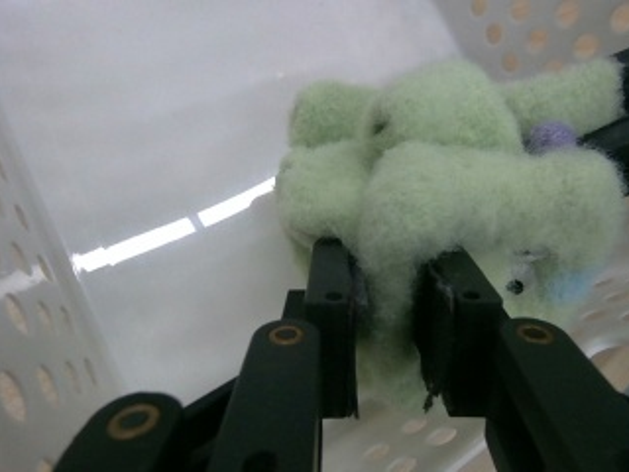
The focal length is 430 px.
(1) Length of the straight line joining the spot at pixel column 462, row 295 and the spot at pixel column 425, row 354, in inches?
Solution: 0.8
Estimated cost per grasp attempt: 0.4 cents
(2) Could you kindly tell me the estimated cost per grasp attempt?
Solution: The estimated cost per grasp attempt is 0.4 cents.
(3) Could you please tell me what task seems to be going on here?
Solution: The gripper seems to be picking up a soft toy from a basket or placing it there.
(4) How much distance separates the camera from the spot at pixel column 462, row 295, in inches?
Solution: 2.8
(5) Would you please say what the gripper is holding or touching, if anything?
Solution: A pale green plush toy
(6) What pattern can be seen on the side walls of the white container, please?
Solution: Rows of round or oval holes
